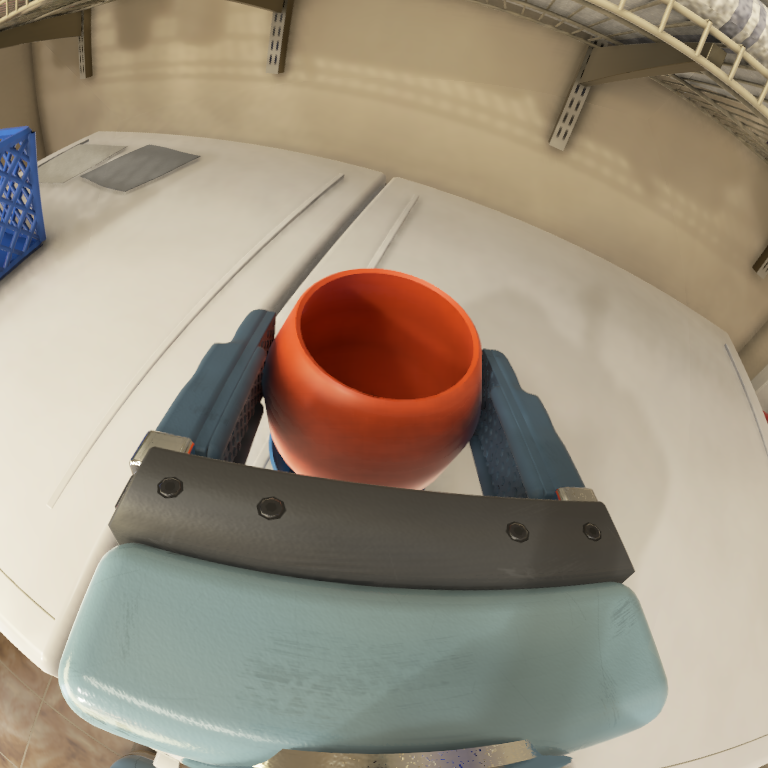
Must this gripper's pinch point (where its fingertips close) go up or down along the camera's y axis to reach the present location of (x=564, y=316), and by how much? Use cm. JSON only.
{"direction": "up", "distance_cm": 6.5}

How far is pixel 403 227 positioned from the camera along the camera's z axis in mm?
441

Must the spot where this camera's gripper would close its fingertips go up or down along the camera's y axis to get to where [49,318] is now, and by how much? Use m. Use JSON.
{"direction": "up", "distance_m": 0.049}

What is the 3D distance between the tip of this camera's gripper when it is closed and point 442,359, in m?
0.03

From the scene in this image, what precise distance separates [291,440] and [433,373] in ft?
0.26

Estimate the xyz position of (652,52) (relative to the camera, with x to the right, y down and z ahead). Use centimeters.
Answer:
(22.0, -27.2, 18.1)

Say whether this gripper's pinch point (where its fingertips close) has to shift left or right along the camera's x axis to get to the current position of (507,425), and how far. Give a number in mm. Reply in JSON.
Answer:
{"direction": "right", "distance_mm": 40}

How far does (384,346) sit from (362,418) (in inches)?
3.22

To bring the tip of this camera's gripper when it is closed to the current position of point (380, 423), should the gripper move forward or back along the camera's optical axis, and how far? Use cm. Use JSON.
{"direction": "back", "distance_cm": 4.7}

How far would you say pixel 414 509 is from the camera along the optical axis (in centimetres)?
6.5

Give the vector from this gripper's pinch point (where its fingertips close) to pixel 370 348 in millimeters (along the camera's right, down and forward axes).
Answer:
(-3, -7, 30)

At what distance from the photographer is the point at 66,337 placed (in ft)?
0.81

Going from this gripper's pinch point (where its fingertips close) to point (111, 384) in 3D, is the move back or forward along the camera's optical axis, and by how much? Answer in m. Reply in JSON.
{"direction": "forward", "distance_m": 0.080}

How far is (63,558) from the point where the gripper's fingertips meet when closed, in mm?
212

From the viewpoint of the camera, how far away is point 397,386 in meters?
0.19

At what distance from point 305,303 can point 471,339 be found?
0.06 m

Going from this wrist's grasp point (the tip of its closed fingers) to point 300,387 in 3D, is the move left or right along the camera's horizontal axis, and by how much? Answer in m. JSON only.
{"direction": "left", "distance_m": 0.021}

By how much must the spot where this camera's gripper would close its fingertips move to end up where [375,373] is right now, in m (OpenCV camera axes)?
(-0.001, 0.005, 0.033)

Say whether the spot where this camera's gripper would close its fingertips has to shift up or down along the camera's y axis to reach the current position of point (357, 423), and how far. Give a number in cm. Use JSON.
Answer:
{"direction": "down", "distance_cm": 2.0}

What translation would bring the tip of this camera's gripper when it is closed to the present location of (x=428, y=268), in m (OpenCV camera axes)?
(0.050, -0.111, 0.240)
